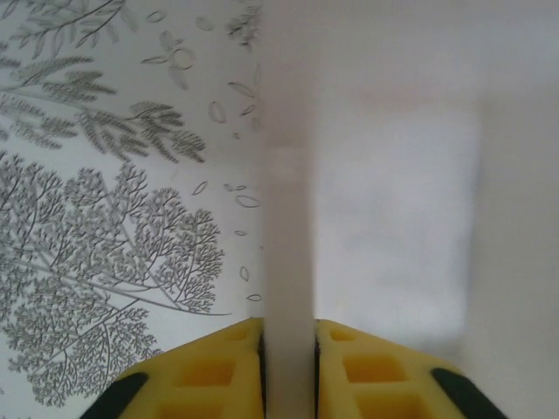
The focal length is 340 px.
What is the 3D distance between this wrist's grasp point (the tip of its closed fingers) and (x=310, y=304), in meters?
0.06

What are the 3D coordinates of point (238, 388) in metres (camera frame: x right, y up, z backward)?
(-0.008, -0.031, -0.058)

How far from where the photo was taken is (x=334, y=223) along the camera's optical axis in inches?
6.04

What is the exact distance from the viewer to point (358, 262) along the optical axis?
15.9 centimetres

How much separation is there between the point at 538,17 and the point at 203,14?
0.15 meters

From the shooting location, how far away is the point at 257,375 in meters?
0.07

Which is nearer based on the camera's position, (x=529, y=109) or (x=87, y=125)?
(x=87, y=125)

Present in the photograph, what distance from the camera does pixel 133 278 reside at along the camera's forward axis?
0.467 feet

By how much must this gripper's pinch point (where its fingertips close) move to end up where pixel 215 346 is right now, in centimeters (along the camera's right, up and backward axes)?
(-1.6, 0.5, 2.1)

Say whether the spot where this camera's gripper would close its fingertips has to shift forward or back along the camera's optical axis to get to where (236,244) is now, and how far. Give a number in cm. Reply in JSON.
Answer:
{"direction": "forward", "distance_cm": 5.4}

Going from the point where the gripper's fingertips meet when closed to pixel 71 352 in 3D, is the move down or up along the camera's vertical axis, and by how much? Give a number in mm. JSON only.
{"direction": "down", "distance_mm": 26}

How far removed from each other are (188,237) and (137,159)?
3.8 centimetres

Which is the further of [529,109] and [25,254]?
[529,109]

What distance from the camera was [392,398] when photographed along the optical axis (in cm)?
5.6

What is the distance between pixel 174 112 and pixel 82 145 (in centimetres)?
3.8

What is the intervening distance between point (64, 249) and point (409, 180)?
15.1 cm

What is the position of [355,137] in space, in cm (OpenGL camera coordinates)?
(3.2, 3.2, -15.0)

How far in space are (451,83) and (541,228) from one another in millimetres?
87

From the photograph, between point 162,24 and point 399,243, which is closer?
point 162,24

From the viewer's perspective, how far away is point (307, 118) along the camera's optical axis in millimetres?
145

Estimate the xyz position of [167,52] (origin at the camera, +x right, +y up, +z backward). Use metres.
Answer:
(-0.045, 0.061, -0.132)

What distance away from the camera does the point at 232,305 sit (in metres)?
0.15

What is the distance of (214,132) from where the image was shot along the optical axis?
13.9cm

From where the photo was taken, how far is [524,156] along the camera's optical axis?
0.531 ft

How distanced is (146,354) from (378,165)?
0.13 metres
